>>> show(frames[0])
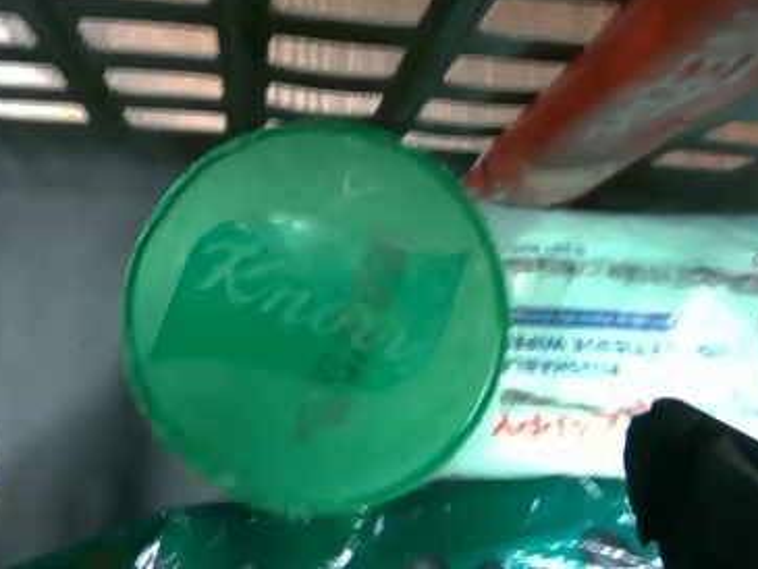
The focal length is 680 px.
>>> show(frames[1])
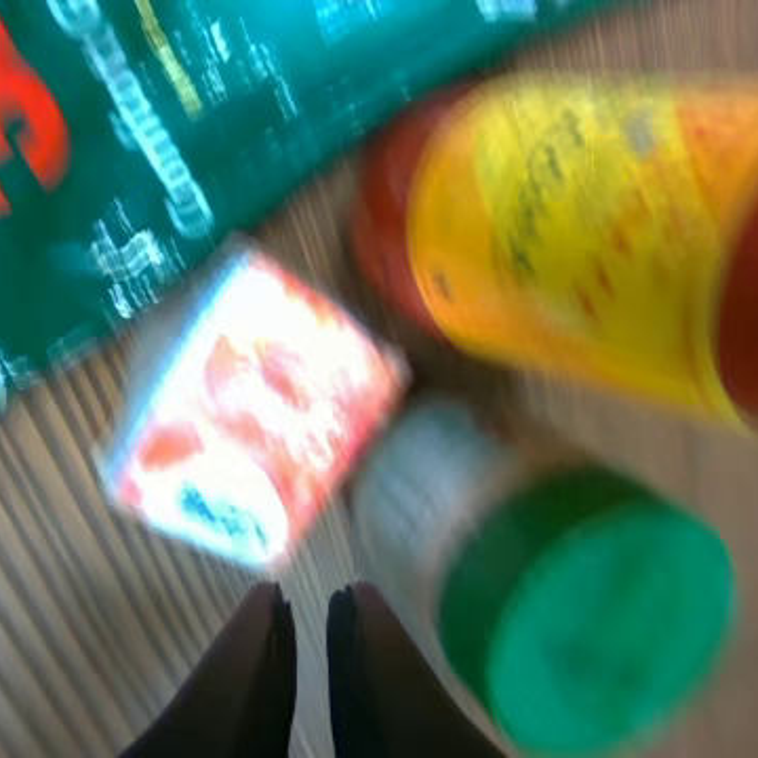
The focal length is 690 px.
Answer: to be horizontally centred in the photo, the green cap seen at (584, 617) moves left.
